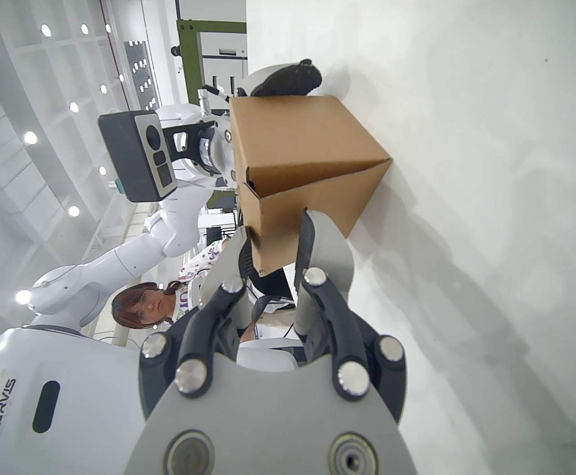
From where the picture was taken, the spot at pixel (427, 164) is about 3.7 in away.
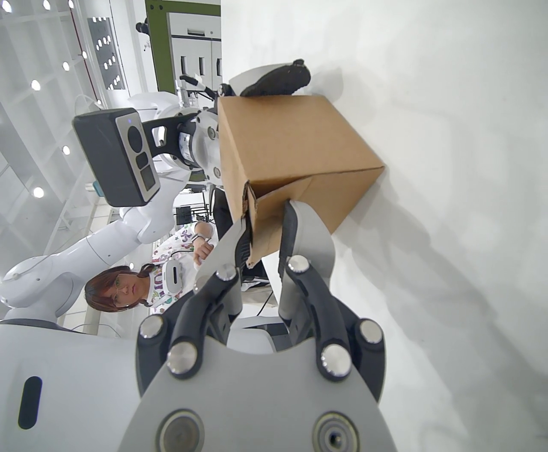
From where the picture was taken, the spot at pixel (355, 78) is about 4.7 in away.
